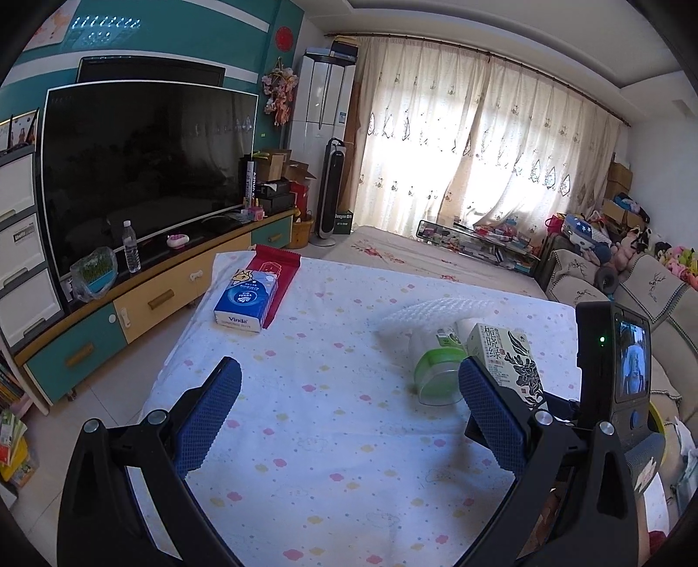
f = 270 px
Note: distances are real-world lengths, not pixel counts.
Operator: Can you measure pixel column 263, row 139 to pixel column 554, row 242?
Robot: About 2.75 m
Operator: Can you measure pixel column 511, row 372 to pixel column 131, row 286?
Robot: About 1.27 m
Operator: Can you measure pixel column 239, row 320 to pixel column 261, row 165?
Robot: About 1.79 m
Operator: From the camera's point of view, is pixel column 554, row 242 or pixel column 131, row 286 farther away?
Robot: Pixel column 554, row 242
